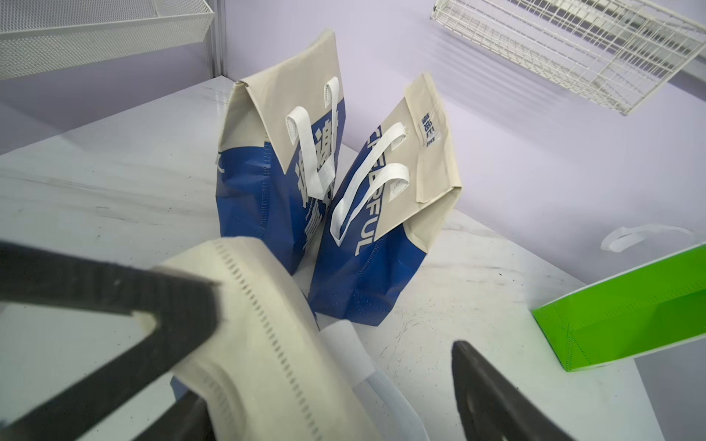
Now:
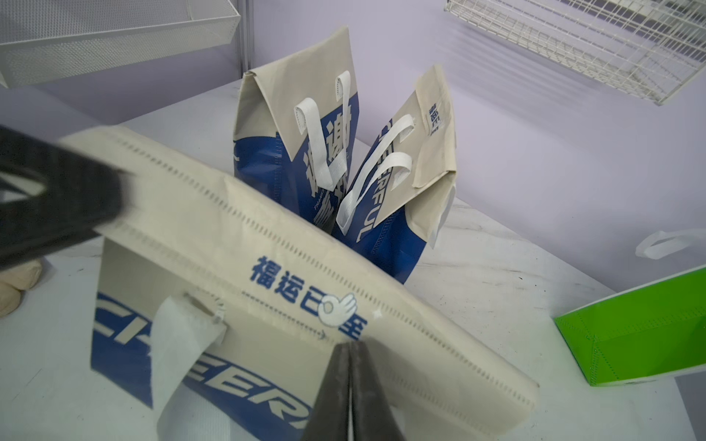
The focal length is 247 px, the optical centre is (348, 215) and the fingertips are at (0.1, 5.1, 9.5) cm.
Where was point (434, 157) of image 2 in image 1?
[435, 170]
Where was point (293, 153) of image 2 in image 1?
[286, 164]
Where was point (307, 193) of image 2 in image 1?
[299, 204]
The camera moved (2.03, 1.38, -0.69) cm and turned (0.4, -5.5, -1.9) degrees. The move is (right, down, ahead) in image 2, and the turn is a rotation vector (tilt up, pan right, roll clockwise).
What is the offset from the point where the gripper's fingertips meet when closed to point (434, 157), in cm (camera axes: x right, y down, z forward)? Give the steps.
In image 1: (435, 170)
Lens distortion: small
With the camera's turn undone = (435, 170) rotated by (-0.4, 5.5, 1.9) degrees = (464, 173)
Shift in x = 464 − 434 = 30 px
Pixels from centre = 464 − 348 = 116 px
Depth = (focal length × move right − pixels from centre × move ahead) / shift = (247 × 2.03 − 116 × (-0.69)) / 30 = (501.41 − (-80.04)) / 30 = 581.45 / 30 = 19.4 cm
Right of the camera ≈ 6.7 cm
Down from the camera ≈ -4.3 cm
From the fingertips = (right, down, depth) − fingertips = (6.7, -4.3, 19.4) − (0.1, 5.1, 9.5) = (6.6, -9.4, 9.9) cm
Would closing now pinch that exact spot? no
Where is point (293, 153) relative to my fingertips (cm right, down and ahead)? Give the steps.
In image 1: (286, 164)
Lens distortion: small
With the camera's turn undone = (286, 164) rotated by (-0.4, 5.5, 1.9) degrees = (312, 165)
Shift in x = 312 − 293 = 19 px
Pixels from centre = 312 − 348 = -36 px
Depth = (focal length × move right − pixels from centre × move ahead) / shift = (247 × 2.03 − (-36) × (-0.69)) / 19 = (501.41 − 24.84) / 19 = 476.57 / 19 = 25.1 cm
Right of the camera ≈ -5.6 cm
Down from the camera ≈ -5.9 cm
From the fingertips = (right, down, depth) − fingertips = (-5.6, -5.9, 25.1) − (0.1, 5.1, 9.5) = (-5.7, -11.0, 15.6) cm
Would closing now pinch that exact spot? no
